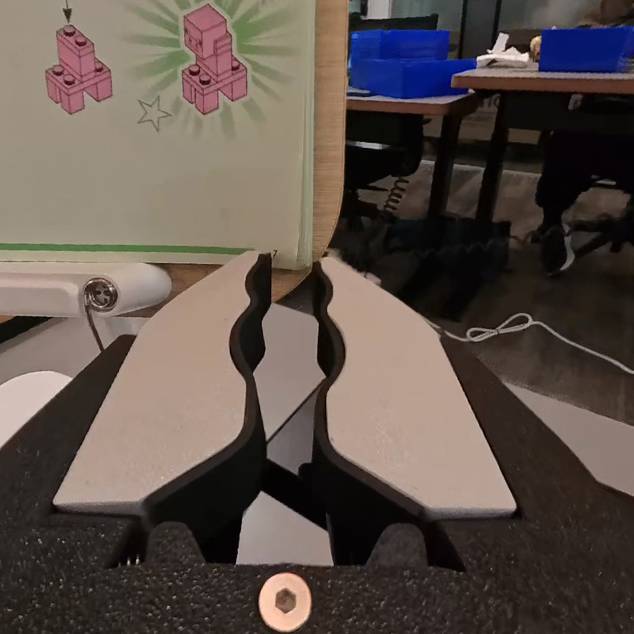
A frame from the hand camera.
Q1. Tell me which of point (367,436) and point (76,346) sits nearer to the lens. Tell me briefly.
A1. Point (367,436) is in front.

Q2. Tell me which of point (423,511) and point (58,51) sits nearer to the lens. Tell me briefly.
A2. Point (423,511) is in front.

Q3. Tell me which of point (269,19) and point (352,438) sits nearer to the lens. Tell me briefly.
A3. Point (352,438) is in front.

Q4. camera to point (44,306) distance pls
Tell me briefly.
A4. Depth: 0.137 meters.

Q5. Estimate the real-world distance between point (423,511) and point (76,346). Tell me briefly.
A5. approx 0.392 meters

